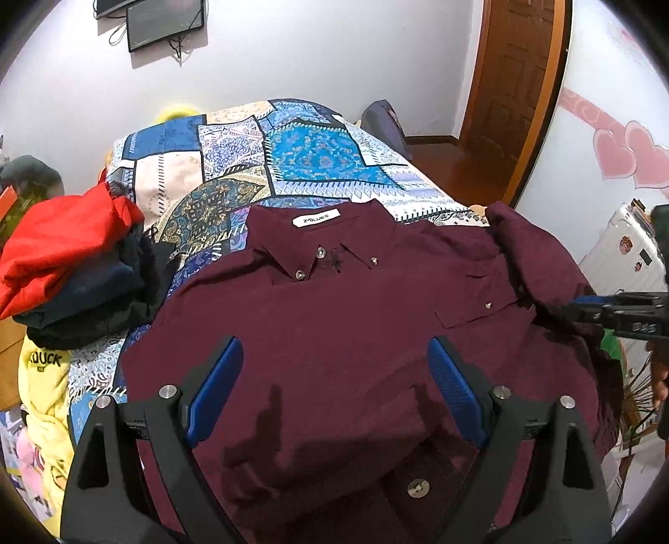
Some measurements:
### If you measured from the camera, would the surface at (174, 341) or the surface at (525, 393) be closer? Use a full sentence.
For the surface at (174, 341) versus the surface at (525, 393), closer to the camera is the surface at (525, 393).

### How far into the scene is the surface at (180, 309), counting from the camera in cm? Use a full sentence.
From where the picture was taken, the surface at (180, 309) is about 24.2 cm away.

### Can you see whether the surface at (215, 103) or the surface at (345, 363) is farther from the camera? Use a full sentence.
Between the surface at (215, 103) and the surface at (345, 363), the greater distance from the camera belongs to the surface at (215, 103).

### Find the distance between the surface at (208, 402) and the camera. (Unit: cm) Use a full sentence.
Along the camera's viewing axis, the surface at (208, 402) is 7.1 cm out.

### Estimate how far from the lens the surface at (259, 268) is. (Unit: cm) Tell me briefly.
The surface at (259, 268) is at a depth of 27.3 cm.

